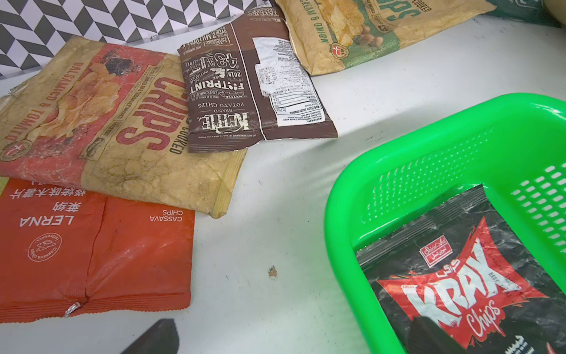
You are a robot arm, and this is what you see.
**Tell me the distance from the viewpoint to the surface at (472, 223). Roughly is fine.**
10 inches

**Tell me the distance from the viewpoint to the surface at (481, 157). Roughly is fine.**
10 inches

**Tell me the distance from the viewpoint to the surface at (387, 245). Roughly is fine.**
10 inches

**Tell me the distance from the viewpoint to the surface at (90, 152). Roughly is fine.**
10 inches

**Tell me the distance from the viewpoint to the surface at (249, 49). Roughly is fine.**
13 inches

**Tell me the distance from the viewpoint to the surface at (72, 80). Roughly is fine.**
12 inches

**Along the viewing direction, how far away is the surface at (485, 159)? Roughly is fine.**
10 inches

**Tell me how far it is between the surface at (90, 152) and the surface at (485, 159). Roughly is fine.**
16 inches

